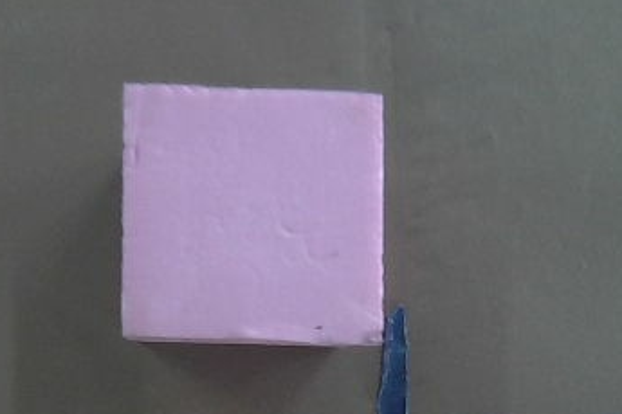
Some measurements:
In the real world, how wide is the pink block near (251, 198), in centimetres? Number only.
6.0

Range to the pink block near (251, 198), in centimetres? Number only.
19.5

